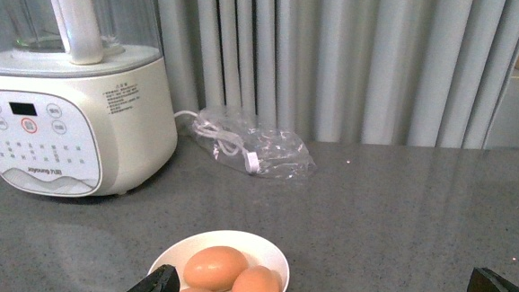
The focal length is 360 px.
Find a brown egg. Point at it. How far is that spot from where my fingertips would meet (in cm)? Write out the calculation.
Where the fingertips would meet: pixel (315, 277), depth ≈ 10.0 cm
Brown egg: pixel (214, 268), depth ≈ 31.6 cm
Ahead = object depth − fingertip depth = 31.6 − 10.0 = 21.6 cm
Right of the fingertips ≈ -7.3 cm
Down from the fingertips ≈ 4.1 cm
Distance = √(ahead² + right² + down²) = √(21.6² + (-7.3)² + 4.1²) = 23.2 cm
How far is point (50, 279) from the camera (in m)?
0.355
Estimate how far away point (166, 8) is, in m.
0.566
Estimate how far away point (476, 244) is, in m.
0.417
